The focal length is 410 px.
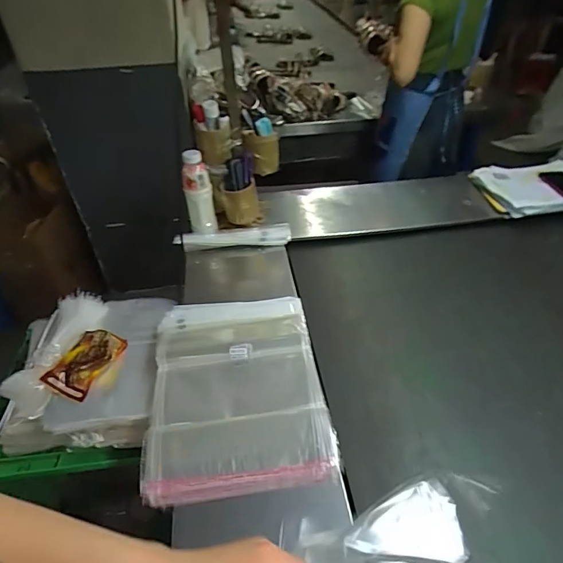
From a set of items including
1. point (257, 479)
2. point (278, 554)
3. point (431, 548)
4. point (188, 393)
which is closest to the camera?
point (278, 554)

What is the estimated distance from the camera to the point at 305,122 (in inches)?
63.09

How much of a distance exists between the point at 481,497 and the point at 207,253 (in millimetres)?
724

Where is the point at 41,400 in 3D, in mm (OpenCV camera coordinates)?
(-424, 210, 729)

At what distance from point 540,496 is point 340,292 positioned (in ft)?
1.546

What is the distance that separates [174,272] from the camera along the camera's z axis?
6.173ft

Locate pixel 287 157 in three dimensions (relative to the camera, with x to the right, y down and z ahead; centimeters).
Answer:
(2.6, -52.8, 176.5)

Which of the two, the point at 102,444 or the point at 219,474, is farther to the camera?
the point at 102,444

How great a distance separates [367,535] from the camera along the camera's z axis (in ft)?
1.182

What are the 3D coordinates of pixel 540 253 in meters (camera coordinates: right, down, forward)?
(0.604, -0.066, 0.963)

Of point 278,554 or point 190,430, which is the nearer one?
point 278,554

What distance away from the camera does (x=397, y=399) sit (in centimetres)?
73.2

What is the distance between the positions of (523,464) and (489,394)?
12.2 centimetres

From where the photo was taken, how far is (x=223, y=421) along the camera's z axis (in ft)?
2.115

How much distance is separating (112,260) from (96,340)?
112.3 cm

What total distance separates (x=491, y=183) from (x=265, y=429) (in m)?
0.966

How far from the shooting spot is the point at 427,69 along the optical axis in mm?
1291

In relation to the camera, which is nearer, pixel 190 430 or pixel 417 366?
pixel 190 430

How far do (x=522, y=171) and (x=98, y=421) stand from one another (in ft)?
4.134

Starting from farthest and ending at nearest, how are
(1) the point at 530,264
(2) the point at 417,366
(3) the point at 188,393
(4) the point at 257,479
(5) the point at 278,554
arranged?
(1) the point at 530,264 → (2) the point at 417,366 → (3) the point at 188,393 → (4) the point at 257,479 → (5) the point at 278,554

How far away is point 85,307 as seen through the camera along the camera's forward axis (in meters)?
0.879

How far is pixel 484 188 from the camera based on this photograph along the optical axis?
3.783 feet

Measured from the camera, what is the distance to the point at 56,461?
0.709 meters
